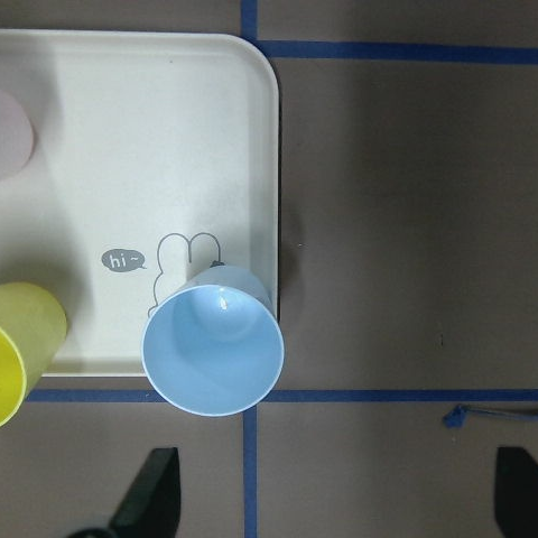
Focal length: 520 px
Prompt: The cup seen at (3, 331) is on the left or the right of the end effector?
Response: From what I can see, left.

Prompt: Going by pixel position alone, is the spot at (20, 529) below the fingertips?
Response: Yes.

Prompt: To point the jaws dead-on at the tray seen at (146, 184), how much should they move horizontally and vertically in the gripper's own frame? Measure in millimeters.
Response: It's 115 mm left and 93 mm up.

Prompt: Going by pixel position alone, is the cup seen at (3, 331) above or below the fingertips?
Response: The cup seen at (3, 331) appears above the fingertips in the photo.

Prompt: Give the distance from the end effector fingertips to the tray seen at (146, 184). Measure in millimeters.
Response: I'd put it at 239 mm.

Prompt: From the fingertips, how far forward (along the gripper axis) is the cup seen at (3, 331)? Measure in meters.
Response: About 0.112 m.

